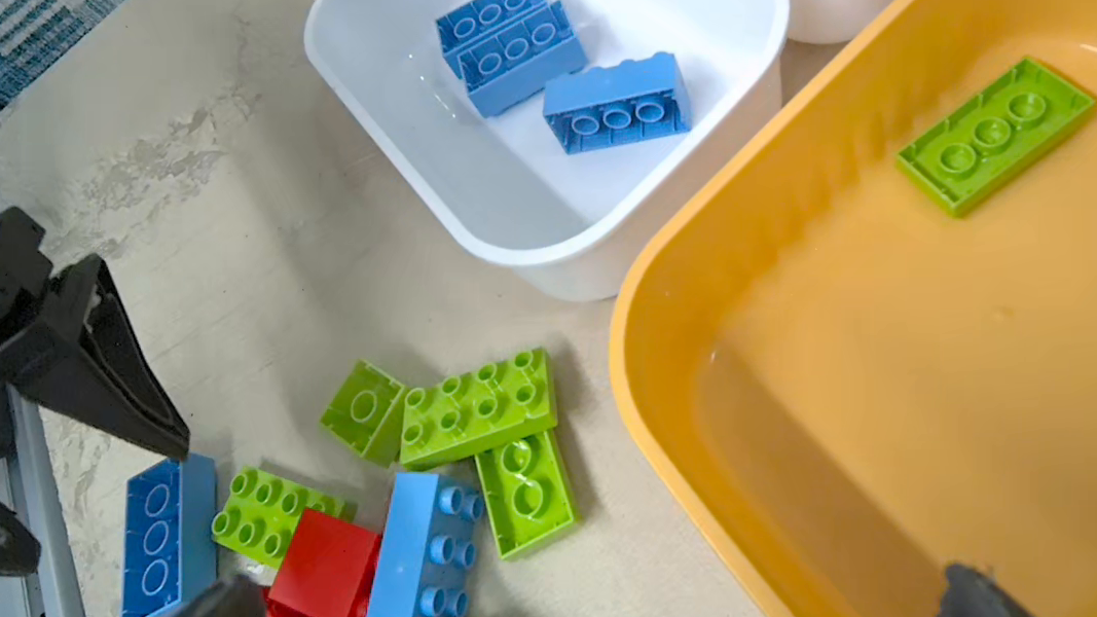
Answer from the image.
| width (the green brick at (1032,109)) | 1.3 inches. |
